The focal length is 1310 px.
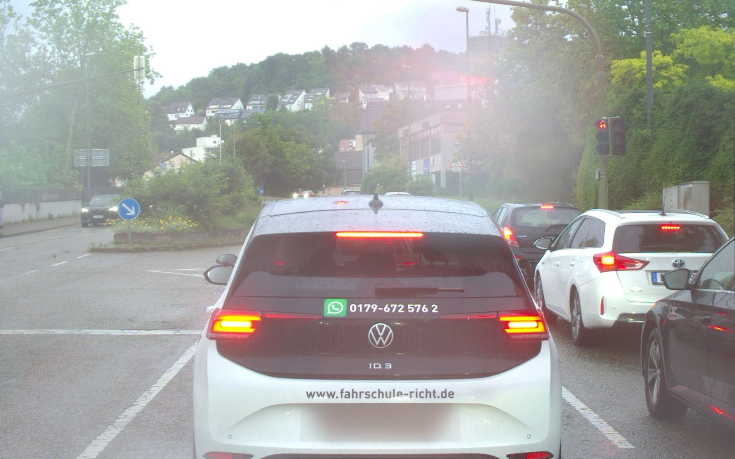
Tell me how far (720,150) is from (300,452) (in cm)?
2463

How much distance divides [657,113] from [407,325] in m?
27.8

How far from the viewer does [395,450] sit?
225 inches

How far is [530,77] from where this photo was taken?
2281 inches

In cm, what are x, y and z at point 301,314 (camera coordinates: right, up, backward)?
(-28, -39, -579)

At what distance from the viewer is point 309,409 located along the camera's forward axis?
18.7ft

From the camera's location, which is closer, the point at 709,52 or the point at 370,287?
the point at 370,287

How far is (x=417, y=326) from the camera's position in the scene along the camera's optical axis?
5.76 metres

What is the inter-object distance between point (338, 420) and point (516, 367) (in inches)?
33.4

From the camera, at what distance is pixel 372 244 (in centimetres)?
595

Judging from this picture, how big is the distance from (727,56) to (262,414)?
45.2m

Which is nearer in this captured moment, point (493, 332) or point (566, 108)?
point (493, 332)

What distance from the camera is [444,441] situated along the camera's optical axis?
567 cm

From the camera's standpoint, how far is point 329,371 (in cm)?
574

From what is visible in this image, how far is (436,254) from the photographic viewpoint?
583cm

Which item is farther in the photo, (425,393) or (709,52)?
(709,52)

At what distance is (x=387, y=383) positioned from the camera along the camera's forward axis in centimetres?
574

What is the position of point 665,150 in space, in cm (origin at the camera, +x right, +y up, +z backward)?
(713, 174, -3108)

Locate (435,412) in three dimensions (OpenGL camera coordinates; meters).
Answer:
(0.31, -0.81, -5.70)

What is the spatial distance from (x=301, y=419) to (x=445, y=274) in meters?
0.90

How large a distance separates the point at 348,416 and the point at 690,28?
48985 mm
